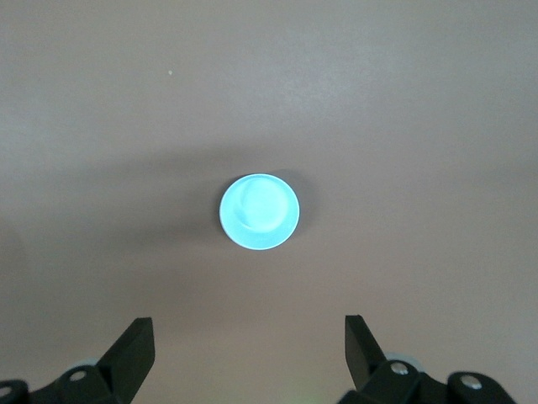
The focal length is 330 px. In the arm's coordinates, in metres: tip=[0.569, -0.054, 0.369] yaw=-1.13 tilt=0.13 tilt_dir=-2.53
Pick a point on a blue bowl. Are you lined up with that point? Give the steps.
Blue bowl: pixel (258, 214)
Where the gripper would land: (256, 185)
Gap right in the picture ≈ 0.002 m
Gap up in the picture ≈ -0.048 m
Picture right, in the arm's axes = (cos(yaw), sin(yaw)) = (cos(-1.13), sin(-1.13)) = (0.427, -0.904)
Picture up, in the arm's axes = (-sin(yaw), cos(yaw)) = (0.904, 0.427)
Move = gap right · picture right + gap up · picture up = 0.002 · (0.427, -0.904) + (-0.048) · (0.904, 0.427) = (-0.043, -0.022) m
New position = tip + move = (0.569, -0.054) + (-0.043, -0.022) = (0.526, -0.076) m
Distance to move = √((-0.043)² + (-0.022)²) = 0.048 m
Lined up (within 0.02 m)? 0.048 ≥ 0.02, so no
